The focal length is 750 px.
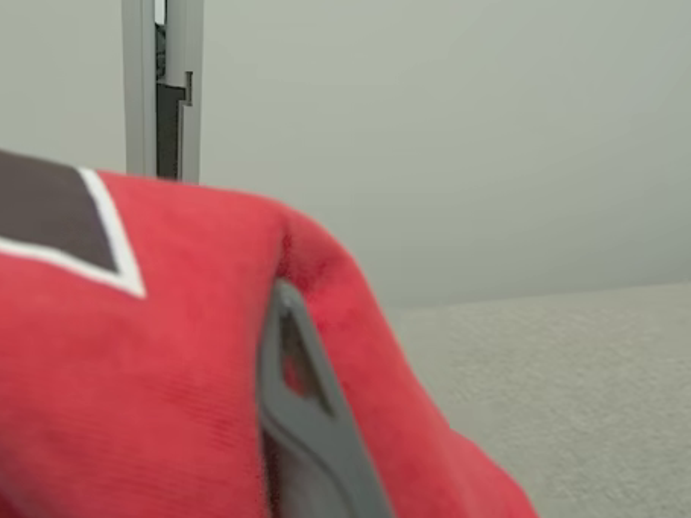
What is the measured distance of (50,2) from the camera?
637 mm

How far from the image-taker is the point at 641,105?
0.958 metres

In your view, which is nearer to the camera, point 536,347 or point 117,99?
point 536,347

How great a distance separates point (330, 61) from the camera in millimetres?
770

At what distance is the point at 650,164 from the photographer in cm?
100.2

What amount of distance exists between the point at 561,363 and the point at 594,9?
1.754 feet

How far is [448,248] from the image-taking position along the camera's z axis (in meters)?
0.924

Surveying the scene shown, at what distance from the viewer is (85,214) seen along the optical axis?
0.249 feet

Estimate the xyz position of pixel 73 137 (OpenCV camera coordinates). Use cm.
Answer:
(-26.3, -11.7, 68.9)

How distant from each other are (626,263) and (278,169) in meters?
0.530

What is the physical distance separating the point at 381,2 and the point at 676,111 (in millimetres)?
440

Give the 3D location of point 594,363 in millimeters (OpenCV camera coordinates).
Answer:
(157, 68, 497)

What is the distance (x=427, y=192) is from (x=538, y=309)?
12.53 inches

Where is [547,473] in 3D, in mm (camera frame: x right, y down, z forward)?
(100, 108, 387)

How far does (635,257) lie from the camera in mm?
1059

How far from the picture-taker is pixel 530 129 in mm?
904

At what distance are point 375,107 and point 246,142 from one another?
14.7 cm

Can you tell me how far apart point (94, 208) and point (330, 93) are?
725 millimetres

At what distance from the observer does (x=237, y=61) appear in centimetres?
73.1
